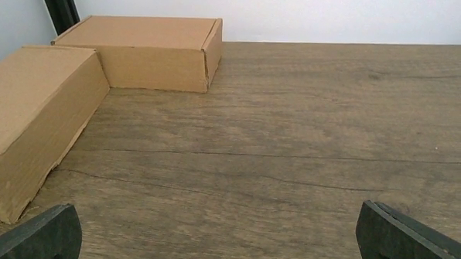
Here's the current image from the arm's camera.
Measured from the fingertips, the box at x=30, y=105 is 219mm away.
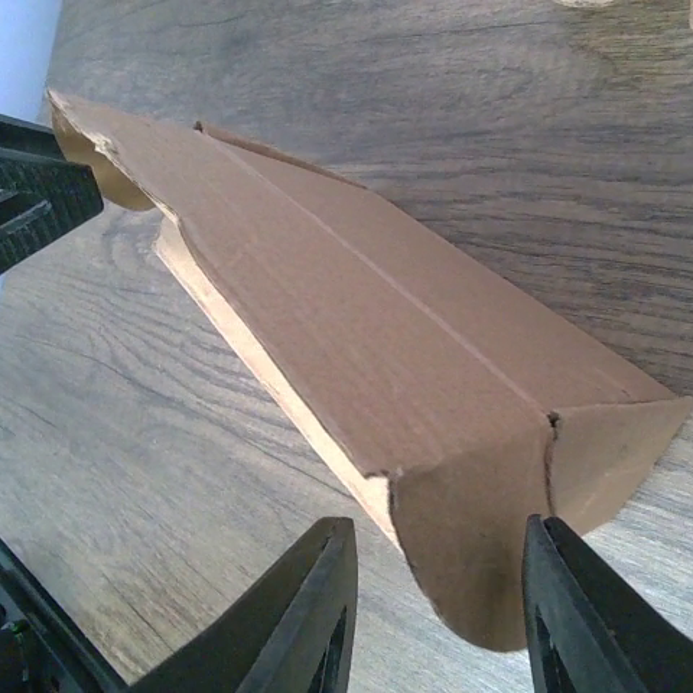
Measured from the fingertips, the cardboard box blank at x=467, y=412 is 24mm away.
